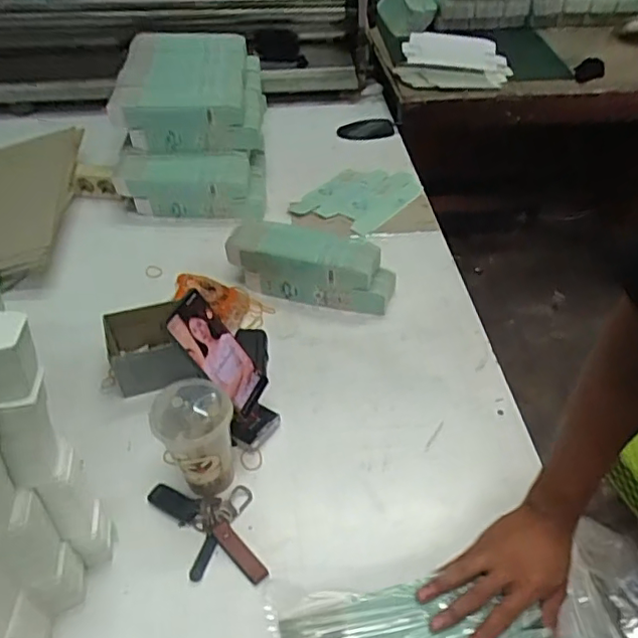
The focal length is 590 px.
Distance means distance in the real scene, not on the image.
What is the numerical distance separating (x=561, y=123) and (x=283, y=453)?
116.4cm

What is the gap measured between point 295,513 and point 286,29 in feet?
4.171

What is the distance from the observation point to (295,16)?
1.561 metres

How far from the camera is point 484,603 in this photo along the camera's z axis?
1.742ft

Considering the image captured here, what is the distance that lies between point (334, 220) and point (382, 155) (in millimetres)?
342

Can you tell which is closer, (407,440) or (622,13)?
(407,440)

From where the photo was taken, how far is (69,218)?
114.8 cm

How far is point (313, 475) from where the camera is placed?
766 millimetres

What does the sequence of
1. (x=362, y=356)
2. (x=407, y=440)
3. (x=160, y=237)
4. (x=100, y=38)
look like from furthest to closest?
(x=100, y=38) > (x=160, y=237) > (x=362, y=356) > (x=407, y=440)

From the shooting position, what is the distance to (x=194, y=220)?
1.204 metres

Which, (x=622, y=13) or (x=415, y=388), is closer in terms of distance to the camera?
(x=415, y=388)

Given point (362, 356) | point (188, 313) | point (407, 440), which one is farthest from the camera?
point (362, 356)

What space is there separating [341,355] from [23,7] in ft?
4.034

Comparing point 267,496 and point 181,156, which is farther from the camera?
point 181,156

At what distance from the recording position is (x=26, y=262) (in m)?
1.019

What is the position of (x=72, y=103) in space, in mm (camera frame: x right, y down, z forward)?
(-601, -529, 1542)

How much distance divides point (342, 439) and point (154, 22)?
3.882 feet

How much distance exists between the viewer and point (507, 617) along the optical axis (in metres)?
0.520

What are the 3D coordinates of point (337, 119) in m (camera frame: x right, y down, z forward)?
(0.051, -0.516, 1.560)

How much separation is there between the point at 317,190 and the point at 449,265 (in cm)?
34.7

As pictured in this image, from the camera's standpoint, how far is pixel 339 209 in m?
1.213

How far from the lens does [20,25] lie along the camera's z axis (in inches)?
58.38

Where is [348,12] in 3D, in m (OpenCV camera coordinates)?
(0.071, -0.706, 1.401)
